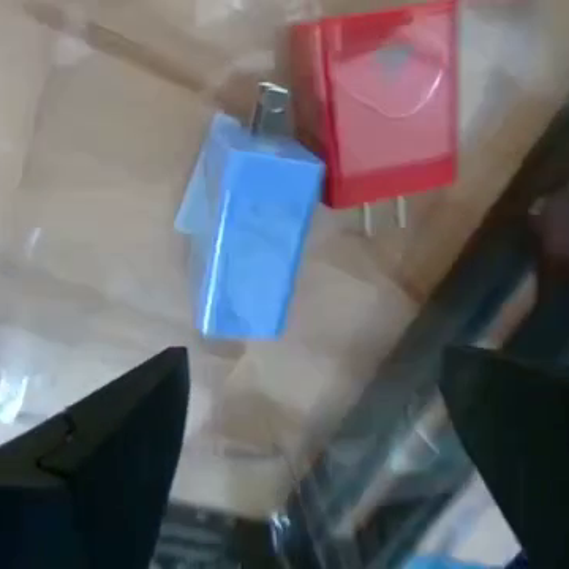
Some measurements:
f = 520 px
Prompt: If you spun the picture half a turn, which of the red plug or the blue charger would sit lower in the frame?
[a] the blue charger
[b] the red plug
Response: b

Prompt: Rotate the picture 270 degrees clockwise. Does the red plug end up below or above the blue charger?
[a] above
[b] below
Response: a

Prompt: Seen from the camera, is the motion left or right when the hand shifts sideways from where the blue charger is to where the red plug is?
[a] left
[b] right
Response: b

